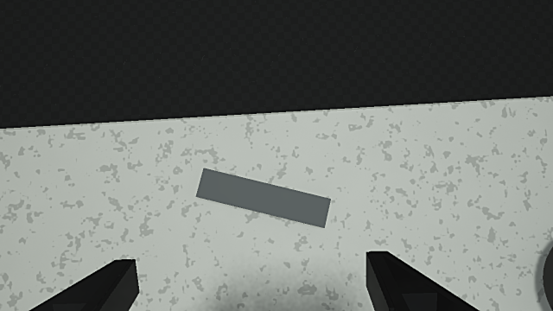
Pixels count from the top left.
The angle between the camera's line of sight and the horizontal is 81 deg.
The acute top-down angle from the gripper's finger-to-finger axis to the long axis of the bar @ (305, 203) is 15 deg.
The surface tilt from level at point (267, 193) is 0 deg.
